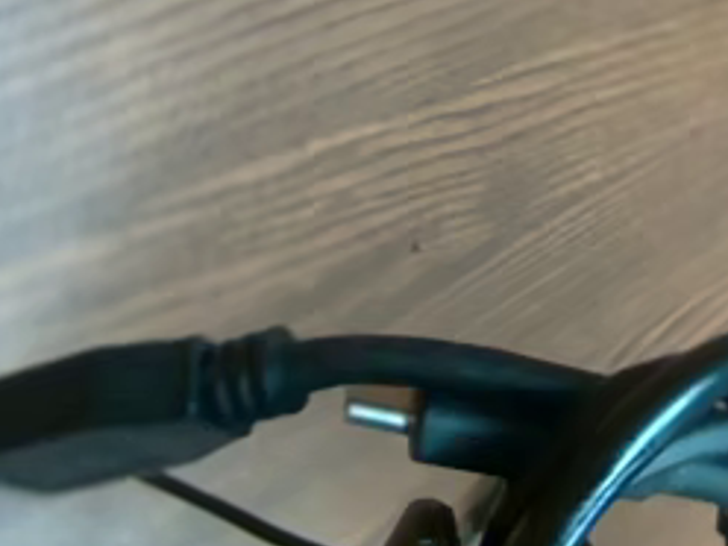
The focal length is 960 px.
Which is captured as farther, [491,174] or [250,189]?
[491,174]

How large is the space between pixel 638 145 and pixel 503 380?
1.486ft

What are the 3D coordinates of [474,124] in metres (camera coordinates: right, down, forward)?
(0.053, -0.071, 0.451)

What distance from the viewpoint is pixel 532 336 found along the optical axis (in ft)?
1.569

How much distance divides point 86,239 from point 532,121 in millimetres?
226

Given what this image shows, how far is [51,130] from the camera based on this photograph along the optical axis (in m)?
0.347

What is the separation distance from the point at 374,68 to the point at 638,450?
13.85 inches

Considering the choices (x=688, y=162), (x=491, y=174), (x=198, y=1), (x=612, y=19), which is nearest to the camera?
(x=198, y=1)

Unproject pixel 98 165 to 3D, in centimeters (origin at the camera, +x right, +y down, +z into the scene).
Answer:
(-9.3, -3.9, 35.6)

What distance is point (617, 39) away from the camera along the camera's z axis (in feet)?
1.660

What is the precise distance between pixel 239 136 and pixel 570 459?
0.316 meters

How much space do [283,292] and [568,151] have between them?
0.588ft

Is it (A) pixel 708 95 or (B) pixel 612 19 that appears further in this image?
(A) pixel 708 95

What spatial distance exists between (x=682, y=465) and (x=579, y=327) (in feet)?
1.367

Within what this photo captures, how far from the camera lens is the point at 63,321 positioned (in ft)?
1.155

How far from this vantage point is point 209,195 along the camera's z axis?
0.380 metres

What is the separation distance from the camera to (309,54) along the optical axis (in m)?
0.401

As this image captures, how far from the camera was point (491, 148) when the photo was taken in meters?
0.458

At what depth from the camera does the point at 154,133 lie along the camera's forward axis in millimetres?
366

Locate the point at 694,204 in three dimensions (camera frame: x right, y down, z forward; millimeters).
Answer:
(198, -41, 550)

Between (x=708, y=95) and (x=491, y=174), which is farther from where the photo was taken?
(x=708, y=95)

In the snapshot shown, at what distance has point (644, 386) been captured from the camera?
88mm

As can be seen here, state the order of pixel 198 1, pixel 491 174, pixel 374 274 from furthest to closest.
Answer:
pixel 491 174 → pixel 374 274 → pixel 198 1
